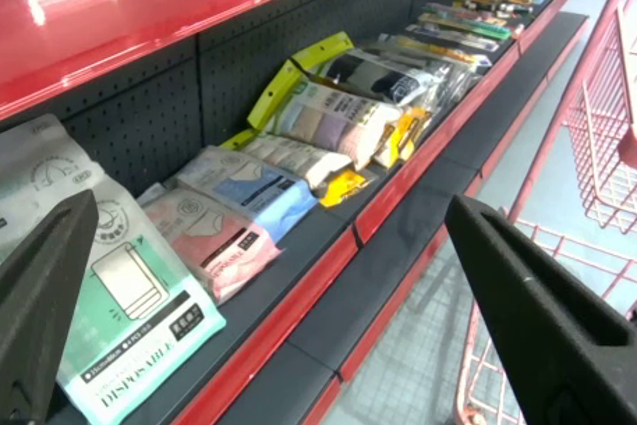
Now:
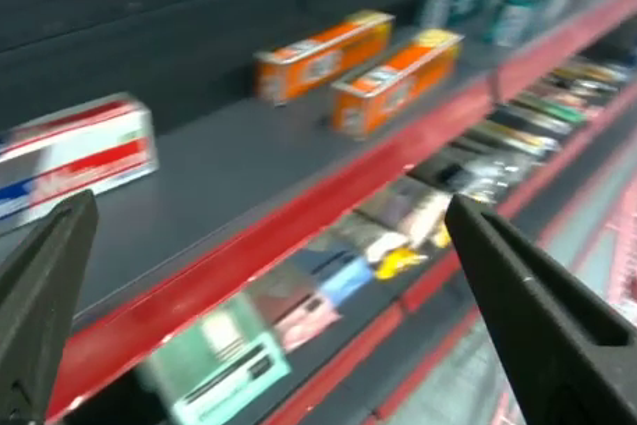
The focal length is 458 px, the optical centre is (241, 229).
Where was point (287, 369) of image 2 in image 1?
[223, 322]
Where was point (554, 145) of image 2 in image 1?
[488, 62]
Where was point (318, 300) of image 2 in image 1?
[254, 234]
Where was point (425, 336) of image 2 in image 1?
[380, 284]
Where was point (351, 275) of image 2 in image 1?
[291, 203]
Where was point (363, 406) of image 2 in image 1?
[322, 369]
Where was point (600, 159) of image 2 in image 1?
[522, 93]
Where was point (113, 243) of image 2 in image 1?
out of view
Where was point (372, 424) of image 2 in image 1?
[336, 388]
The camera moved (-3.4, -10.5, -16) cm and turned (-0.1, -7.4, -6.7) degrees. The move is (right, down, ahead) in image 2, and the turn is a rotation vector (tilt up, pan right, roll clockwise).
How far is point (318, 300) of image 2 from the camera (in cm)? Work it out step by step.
Match in image 1: (254, 234)
Lens distortion: small
Corrected for the turn = (254, 234) rotated by (0.1, 7.4, 6.7) degrees = (313, 238)
Parallax in y = 238 − 300 = -62 px
Pixels from centre = 238 − 229 = 9 px
Depth = (focal length × move down − pixels from centre × move ahead) ÷ parallax = (458 × (-10.5) − 9 × (-16)) ÷ (-62) = (-4809 − (-144)) ÷ (-62) = -4665 ÷ (-62) = 75.2 cm
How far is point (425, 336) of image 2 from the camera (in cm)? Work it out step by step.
Match in image 1: (380, 284)
Lens distortion: small
Corrected for the turn = (380, 284) rotated by (0.1, 7.4, 6.7) degrees = (440, 306)
Parallax in y = 306 − 336 = -30 px
Pixels from centre = 306 − 229 = 77 px
Depth = (focal length × move down − pixels from centre × move ahead) ÷ parallax = (458 × (-10.5) − 77 × (-16)) ÷ (-30) = (-4809 − (-1232)) ÷ (-30) = -3577 ÷ (-30) = 119.2 cm
